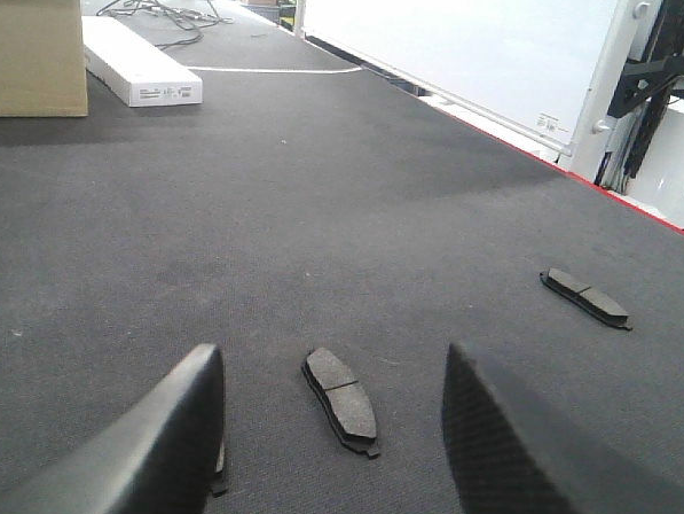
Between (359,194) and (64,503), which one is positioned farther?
(359,194)

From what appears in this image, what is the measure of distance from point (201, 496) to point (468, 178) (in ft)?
2.942

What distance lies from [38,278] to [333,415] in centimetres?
32.4

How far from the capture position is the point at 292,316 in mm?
554

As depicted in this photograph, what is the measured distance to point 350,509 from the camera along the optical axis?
0.385 m

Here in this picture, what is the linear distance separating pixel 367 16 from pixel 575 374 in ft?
4.302

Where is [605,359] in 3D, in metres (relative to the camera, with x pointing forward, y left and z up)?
(0.570, -0.261, -0.101)

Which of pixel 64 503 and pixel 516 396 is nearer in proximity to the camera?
pixel 64 503

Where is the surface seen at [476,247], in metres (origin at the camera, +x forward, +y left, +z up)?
(0.737, -0.174, 0.013)

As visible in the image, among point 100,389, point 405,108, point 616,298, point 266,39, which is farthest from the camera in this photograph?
point 266,39

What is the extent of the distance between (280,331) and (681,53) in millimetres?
1162

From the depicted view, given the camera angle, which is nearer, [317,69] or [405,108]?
[405,108]

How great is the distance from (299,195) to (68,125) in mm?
405

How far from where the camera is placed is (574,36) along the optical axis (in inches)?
40.64

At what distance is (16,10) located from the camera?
810 mm

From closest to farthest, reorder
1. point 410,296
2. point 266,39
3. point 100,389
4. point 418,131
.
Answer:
point 100,389, point 410,296, point 418,131, point 266,39

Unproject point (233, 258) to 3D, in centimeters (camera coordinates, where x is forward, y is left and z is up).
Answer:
(62.9, 12.2, -0.2)

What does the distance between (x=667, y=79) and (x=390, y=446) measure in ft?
3.910

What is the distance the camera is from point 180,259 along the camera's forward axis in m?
0.611

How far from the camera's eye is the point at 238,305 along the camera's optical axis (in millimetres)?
556

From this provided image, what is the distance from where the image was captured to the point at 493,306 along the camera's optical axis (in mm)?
621

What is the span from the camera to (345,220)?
750 mm

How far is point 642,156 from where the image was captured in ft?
4.760
